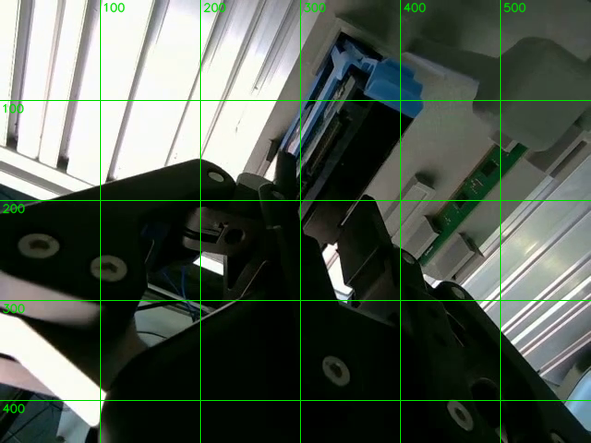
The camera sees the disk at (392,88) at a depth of one hundred three millimetres.
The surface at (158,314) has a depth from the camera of one thousand three hundred thirty-two millimetres.
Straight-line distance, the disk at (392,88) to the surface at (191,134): two hundred seven millimetres.
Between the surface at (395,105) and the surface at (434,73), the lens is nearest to the surface at (395,105).
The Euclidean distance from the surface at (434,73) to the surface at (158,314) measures one thousand three hundred eighteen millimetres.
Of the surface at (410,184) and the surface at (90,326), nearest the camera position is the surface at (90,326).
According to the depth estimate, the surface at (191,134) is two hundred seventy-nine millimetres from the camera.
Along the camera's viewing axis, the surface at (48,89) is two hundred sixty-five millimetres out.
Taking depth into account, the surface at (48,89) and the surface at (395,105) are two hundred seventy-one millimetres apart.
